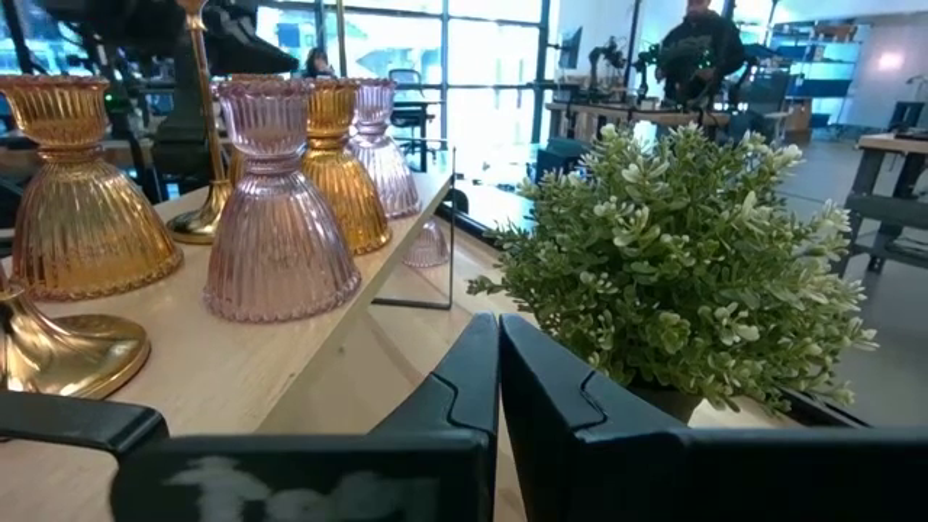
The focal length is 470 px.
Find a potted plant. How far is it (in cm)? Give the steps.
Location: (669, 274)
Opposite edges: (561, 175), (844, 349)
Apparent size = √((844 − 561)² + (349 − 175)²) = 332 px
Actual size ≈ 15.7 cm
Depth = focal length × actual size / apparent size = 470 × 15.7 / 332 = 22.2 cm
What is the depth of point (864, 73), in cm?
387.0
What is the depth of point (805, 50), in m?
3.886
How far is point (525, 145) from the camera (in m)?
4.453
